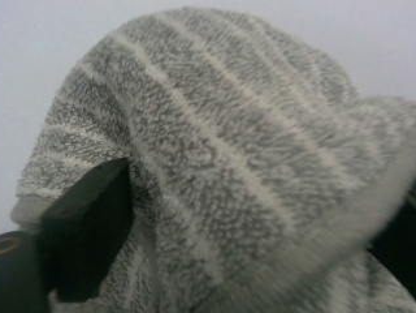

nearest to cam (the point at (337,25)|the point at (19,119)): point at (19,119)
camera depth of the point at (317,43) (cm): 16
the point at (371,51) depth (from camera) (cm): 16
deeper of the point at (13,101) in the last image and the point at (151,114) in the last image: point at (13,101) in the last image
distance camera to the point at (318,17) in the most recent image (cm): 17
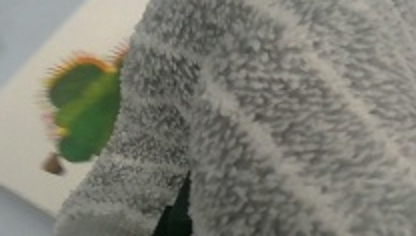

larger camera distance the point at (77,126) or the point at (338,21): point at (77,126)
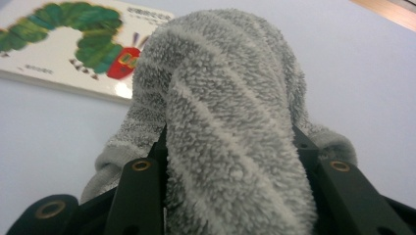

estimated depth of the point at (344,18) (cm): 29
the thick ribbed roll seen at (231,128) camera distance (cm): 6
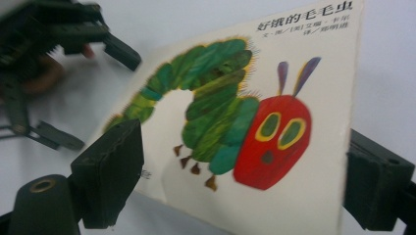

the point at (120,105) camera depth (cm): 18
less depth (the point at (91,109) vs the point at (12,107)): point at (12,107)
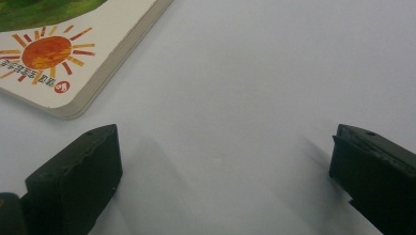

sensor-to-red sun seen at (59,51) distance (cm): 11
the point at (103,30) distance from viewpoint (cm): 12
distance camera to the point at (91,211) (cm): 6
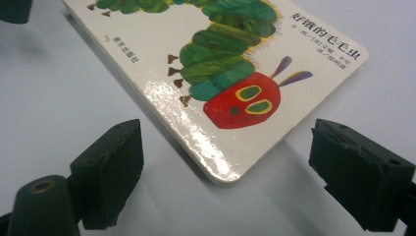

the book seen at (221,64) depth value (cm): 12
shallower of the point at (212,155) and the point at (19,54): point at (212,155)
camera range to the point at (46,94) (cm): 13
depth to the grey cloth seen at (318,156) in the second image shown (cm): 6
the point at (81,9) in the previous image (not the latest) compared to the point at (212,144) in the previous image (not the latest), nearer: point at (212,144) in the previous image (not the latest)
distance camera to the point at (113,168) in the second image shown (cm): 10
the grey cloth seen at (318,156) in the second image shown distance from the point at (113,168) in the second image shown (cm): 5
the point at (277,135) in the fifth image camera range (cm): 10
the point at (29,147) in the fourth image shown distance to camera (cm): 20
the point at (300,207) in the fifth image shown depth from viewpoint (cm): 9
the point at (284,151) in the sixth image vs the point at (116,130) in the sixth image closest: point at (116,130) in the sixth image
